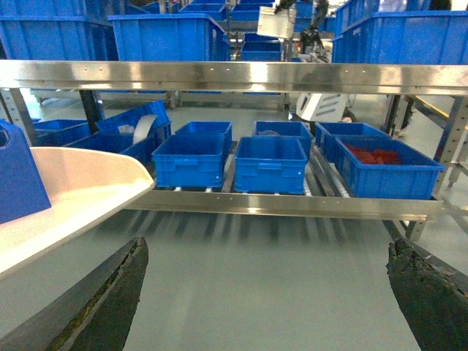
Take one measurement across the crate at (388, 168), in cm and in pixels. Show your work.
True size ≈ 49.4 cm
Edges: (335, 166), (441, 170)
Apparent size = √((441 − 335)² + (170 − 166)²) = 106 px
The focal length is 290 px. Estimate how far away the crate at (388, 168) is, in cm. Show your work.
Distance from the camera = focal length × true size / apparent size = 290 × 49.4 / 106 = 135.2 cm
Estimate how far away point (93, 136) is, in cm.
166.5
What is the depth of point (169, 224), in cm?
167.9
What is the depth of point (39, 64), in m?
1.043
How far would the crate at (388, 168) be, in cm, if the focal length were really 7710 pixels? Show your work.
Distance from the camera = focal length × true size / apparent size = 7710 × 49.4 / 106 = 3593.2 cm
